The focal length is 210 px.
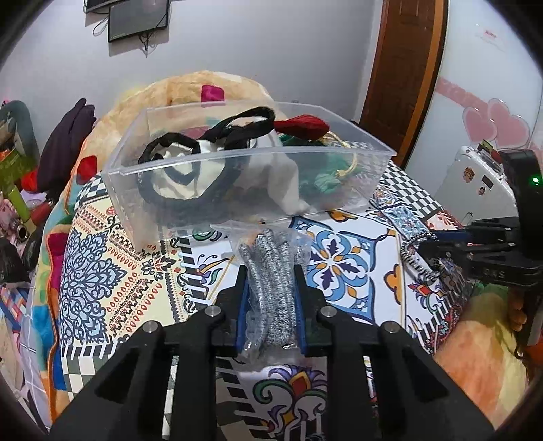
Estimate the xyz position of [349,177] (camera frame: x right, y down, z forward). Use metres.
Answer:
(0.073, -0.039, 0.184)

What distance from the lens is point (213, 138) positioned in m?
0.160

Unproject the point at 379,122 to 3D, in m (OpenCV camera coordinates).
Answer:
(1.104, -0.991, 1.763)

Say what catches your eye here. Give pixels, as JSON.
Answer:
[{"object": "clear plastic bin", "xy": [244, 163]}]

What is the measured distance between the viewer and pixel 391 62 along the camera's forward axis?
4.291 ft

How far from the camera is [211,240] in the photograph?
16.7 centimetres

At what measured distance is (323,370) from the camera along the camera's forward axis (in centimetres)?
10.1

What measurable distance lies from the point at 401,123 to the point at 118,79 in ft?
7.617

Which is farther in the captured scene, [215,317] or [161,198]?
[161,198]

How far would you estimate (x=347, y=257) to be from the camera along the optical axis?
0.171 meters

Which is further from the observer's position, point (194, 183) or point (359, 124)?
point (359, 124)

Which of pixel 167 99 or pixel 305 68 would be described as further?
pixel 305 68

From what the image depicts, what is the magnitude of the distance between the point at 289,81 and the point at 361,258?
1752 millimetres

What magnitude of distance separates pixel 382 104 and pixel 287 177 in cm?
215.9

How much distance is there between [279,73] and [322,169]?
1.650 m

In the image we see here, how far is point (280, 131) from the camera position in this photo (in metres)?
0.174

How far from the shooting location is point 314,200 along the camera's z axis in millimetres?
190

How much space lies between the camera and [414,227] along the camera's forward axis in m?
0.220
